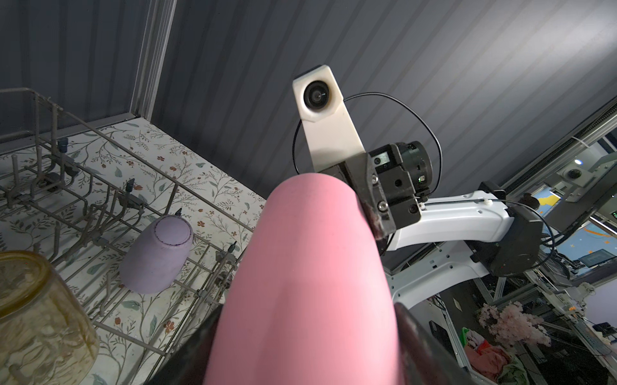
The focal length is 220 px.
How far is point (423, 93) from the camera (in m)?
0.547
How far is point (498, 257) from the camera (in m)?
0.329
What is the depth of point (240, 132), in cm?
66.1
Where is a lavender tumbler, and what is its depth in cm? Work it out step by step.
Location: (155, 258)
Endpoints: (134, 291), (182, 218)
Size in the image = √((182 − 134)² + (291 − 218)²) = 87 px
Actual size ≈ 11.9 cm
Depth = focal length × actual size / size in the image = 220 × 11.9 / 87 = 30.1 cm
